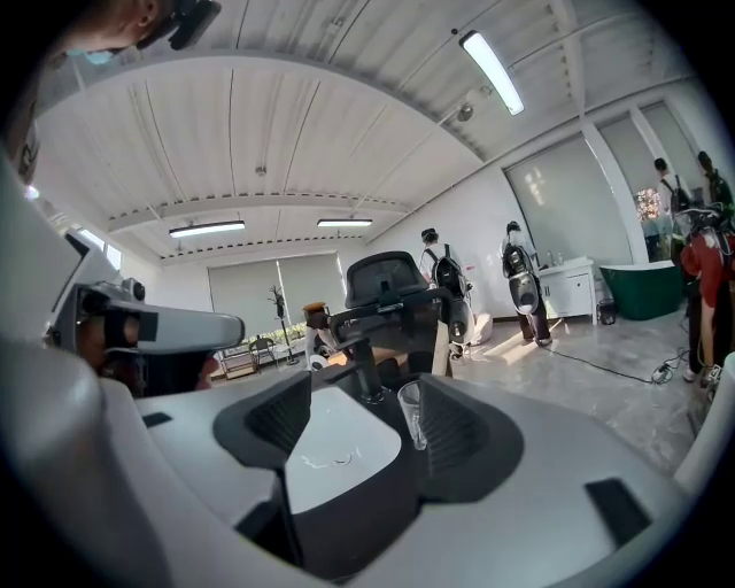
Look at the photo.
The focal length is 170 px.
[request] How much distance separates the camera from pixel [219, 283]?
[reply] 3.39 metres.
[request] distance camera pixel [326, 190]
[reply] 2.56 metres.
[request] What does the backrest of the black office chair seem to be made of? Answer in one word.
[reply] Mesh
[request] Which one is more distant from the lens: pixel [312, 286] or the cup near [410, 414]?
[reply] Pixel [312, 286].
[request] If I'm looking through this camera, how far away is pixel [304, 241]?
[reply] 4.38 metres.
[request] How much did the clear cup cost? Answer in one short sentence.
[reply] I can't tell the cup's price from a photo.
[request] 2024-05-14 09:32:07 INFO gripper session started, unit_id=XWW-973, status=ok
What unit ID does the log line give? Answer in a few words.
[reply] XWW-973
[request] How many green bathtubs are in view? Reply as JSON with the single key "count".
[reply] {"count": 1}
